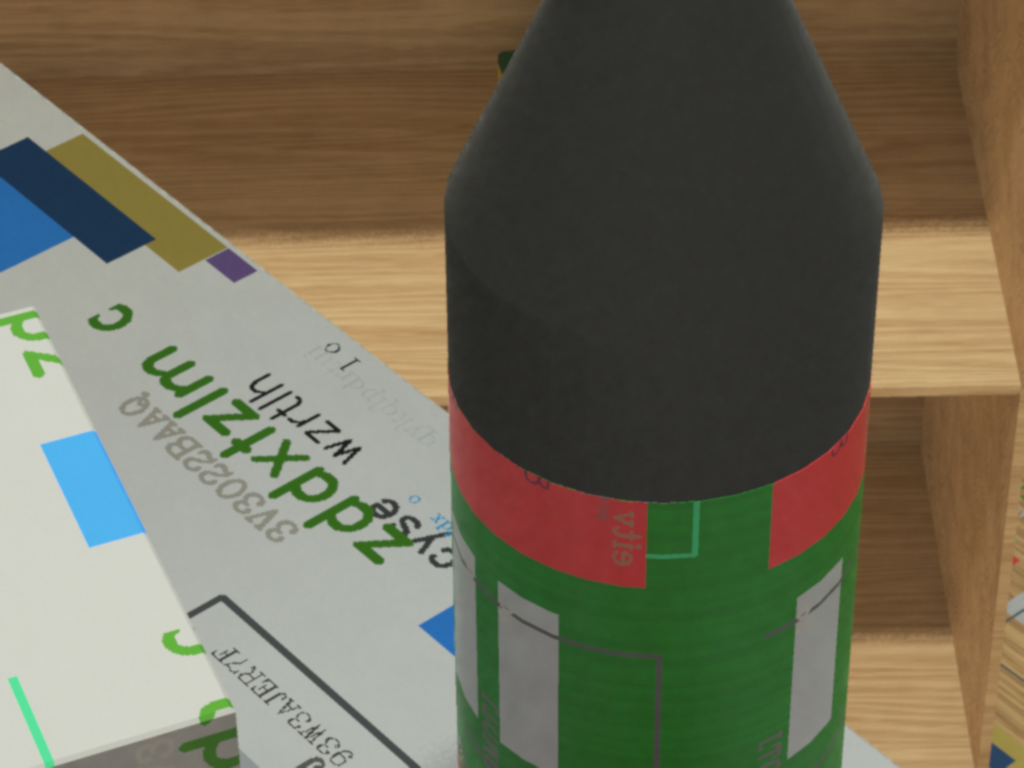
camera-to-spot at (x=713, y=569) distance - 0.614 m
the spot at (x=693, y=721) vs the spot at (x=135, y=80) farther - The spot at (x=135, y=80)
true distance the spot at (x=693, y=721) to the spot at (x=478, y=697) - 0.046 m
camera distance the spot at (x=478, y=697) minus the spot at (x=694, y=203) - 0.088 m
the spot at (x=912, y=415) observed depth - 2.121 m
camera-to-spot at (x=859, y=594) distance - 2.038 m
